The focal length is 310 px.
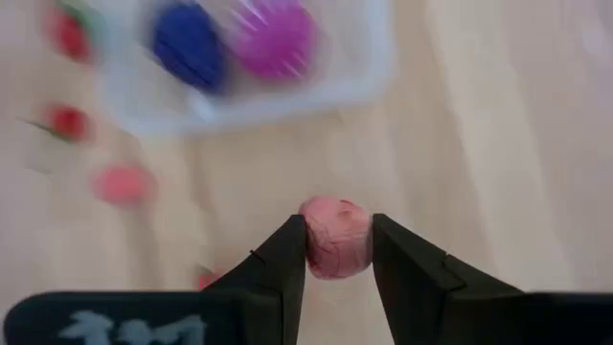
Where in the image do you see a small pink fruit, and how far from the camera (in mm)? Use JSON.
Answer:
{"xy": [336, 237], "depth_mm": 97}

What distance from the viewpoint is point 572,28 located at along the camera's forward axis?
0.686ft

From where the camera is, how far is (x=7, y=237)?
9.63 inches

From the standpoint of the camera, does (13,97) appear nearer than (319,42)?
No

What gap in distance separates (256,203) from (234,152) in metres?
0.041

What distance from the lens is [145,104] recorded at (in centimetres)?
23.8

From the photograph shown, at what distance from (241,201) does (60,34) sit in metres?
0.178

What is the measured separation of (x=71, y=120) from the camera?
0.763 feet

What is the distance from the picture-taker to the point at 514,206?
0.208m

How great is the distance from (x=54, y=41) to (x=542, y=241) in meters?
0.396

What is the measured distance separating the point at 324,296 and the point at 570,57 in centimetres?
23.5

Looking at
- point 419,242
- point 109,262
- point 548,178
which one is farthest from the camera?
point 109,262

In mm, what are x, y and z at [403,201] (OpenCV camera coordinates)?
(67, 19, 216)

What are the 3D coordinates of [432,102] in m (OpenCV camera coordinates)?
(0.088, -0.051, 0.217)

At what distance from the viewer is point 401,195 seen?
216mm

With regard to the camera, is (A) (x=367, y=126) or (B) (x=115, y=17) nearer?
(A) (x=367, y=126)

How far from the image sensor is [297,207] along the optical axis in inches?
8.78

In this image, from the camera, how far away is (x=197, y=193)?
0.758 feet
